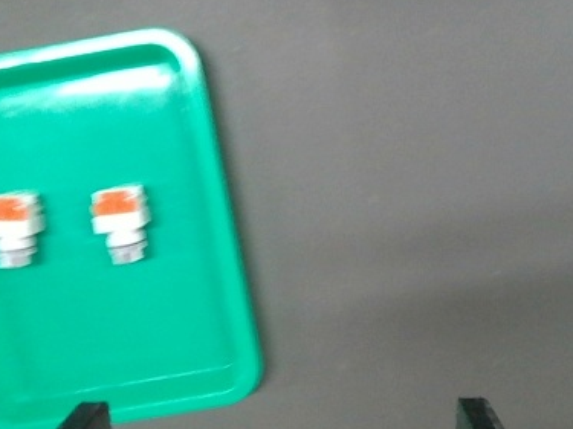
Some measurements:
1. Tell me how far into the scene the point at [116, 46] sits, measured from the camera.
48.9 centimetres
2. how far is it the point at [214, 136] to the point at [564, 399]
41.3 centimetres
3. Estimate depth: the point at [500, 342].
54.7 centimetres
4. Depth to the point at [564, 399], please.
55.4 centimetres
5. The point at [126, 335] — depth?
56.1 centimetres
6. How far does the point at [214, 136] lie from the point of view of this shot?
50.1 centimetres
